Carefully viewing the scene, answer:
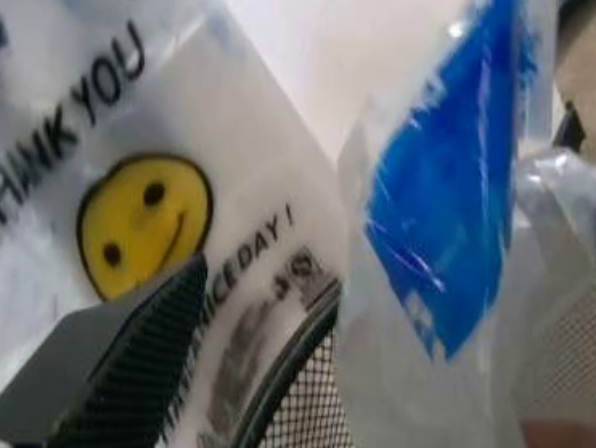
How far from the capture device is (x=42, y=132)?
0.388 metres

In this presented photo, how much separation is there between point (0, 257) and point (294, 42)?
0.909 ft

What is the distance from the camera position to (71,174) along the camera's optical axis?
399 mm

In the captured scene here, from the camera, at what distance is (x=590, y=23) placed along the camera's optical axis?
869mm

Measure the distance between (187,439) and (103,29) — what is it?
0.715ft

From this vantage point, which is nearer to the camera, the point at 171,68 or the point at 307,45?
the point at 171,68

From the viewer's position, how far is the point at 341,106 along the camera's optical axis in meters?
0.523

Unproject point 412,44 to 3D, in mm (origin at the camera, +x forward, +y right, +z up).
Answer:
(574, 127, 149)

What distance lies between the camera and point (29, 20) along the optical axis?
36.9cm

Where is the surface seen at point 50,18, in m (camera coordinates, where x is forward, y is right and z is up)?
(0.372, -0.159, 0.100)

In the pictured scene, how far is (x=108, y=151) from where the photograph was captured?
0.403m

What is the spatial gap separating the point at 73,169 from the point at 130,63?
7.3 cm

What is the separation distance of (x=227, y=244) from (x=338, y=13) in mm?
214

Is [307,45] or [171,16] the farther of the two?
[307,45]

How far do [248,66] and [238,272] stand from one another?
131 mm

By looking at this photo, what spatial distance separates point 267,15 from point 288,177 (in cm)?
13.3

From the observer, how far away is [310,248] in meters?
0.445

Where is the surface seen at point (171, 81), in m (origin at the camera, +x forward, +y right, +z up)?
(0.387, -0.087, 0.074)

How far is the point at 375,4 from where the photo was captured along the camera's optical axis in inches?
21.68

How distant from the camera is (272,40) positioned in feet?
1.603
